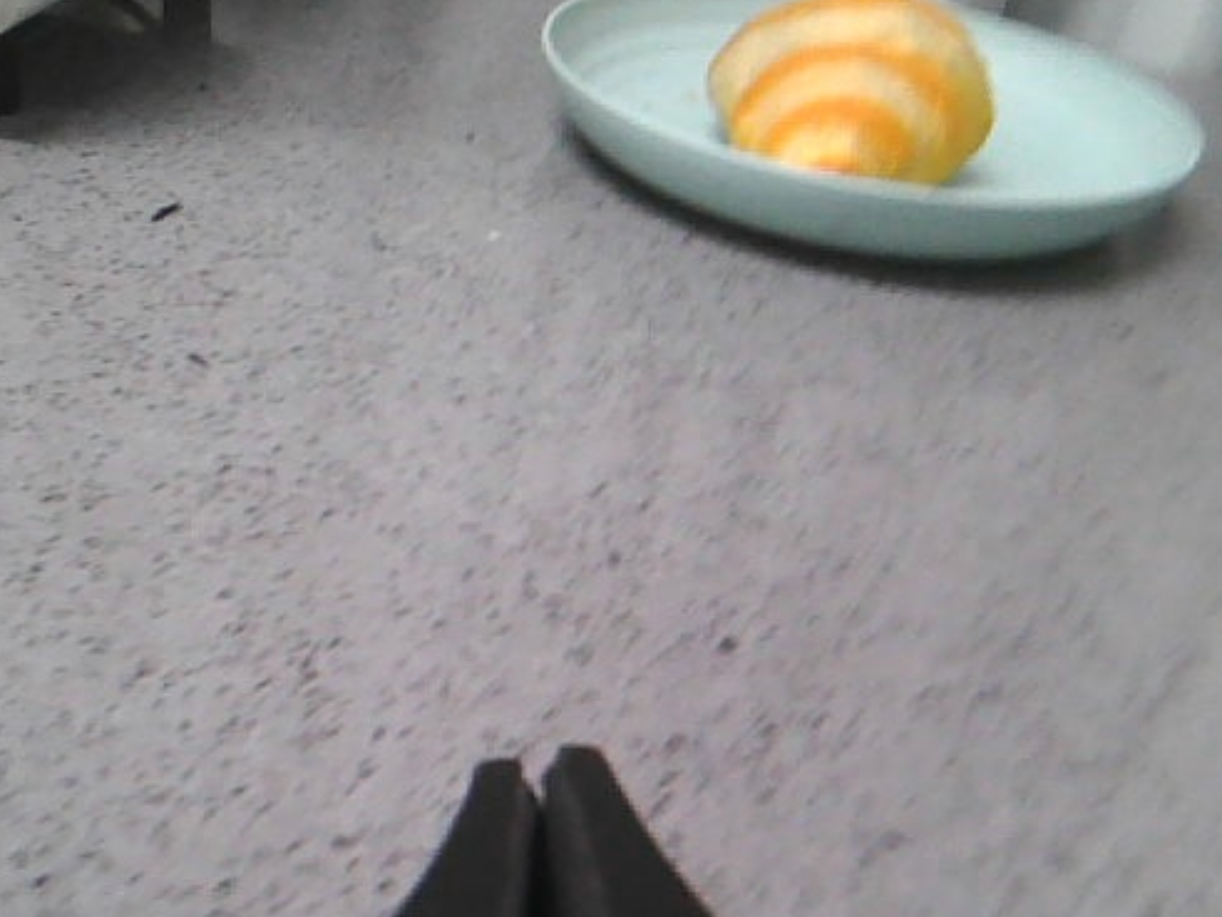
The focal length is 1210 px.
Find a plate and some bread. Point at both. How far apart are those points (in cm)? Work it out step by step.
Plate: pixel (1091, 142), depth: about 40.6 cm
Bread: pixel (858, 78), depth: about 33.8 cm
Offset across the image: about 9.4 cm
Depth offset = 40.6 - 33.8 = 6.8 cm
Total distance = sqrt(offset across the image^2 + depth offset^2) = sqrt(9.4^2 + 6.8^2) = 11.6 cm
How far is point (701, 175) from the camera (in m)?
0.327
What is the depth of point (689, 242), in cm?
33.8
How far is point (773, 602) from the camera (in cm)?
21.7
